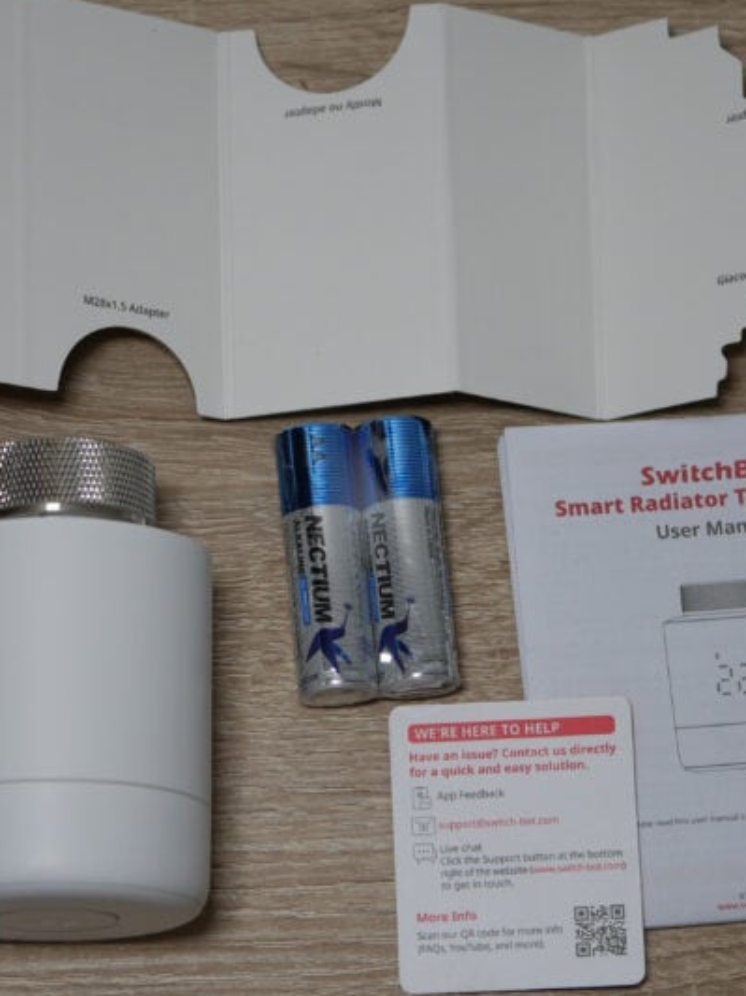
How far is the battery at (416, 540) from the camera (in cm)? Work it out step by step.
Opposite edges: (396, 416), (421, 698)
Real size ≈ 5.1 cm
Apparent size = √((421 − 396)² + (698 − 416)²) = 283 px
Focal length ≈ 3320 px
Distance from the camera = focal length × real size ÷ apparent size = 3320 × 5.1 ÷ 283 = 59.8 cm
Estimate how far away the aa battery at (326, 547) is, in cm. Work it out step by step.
Opposite edges: (312, 421), (339, 705)
Real size ≈ 5.2 cm
Apparent size = √((339 − 312)² + (705 − 421)²) = 285 px
Distance from the camera = focal length × real size ÷ apparent size = 3320 × 5.2 ÷ 285 = 60.6 cm
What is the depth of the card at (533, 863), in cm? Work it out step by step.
Opposite edges: (516, 702), (516, 991)
Real size ≈ 5.2 cm
Apparent size = 991 − 702 = 289 px
Distance from the camera = focal length × real size ÷ apparent size = 3320 × 5.2 ÷ 289 = 59.7 cm
